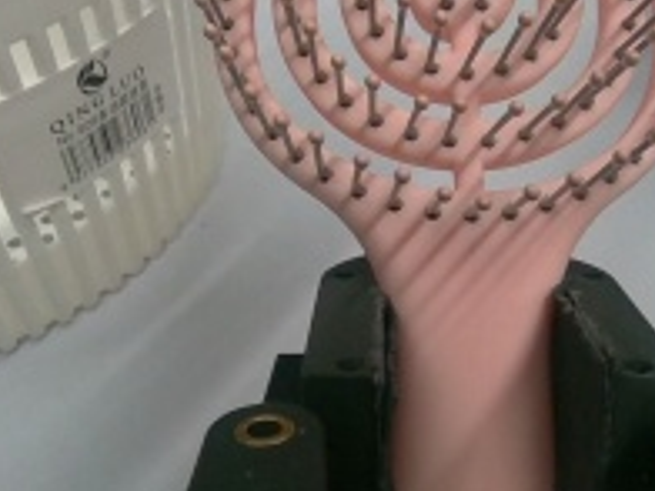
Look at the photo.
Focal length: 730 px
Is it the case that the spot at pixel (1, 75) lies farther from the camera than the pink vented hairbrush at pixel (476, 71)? yes
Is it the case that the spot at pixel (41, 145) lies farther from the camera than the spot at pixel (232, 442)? yes
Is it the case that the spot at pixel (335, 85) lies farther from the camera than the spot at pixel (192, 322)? no
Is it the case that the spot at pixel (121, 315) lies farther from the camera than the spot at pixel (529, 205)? yes
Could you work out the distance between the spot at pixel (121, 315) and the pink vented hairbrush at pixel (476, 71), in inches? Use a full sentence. The distance from the spot at pixel (121, 315) to the pink vented hairbrush at pixel (476, 71) is 6.0 inches.
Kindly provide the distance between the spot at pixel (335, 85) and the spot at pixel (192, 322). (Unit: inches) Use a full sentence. distance from the spot at pixel (335, 85) to the spot at pixel (192, 322) is roughly 5.3 inches
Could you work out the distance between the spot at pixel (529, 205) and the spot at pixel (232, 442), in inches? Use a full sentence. The distance of the spot at pixel (529, 205) from the spot at pixel (232, 442) is about 1.7 inches.
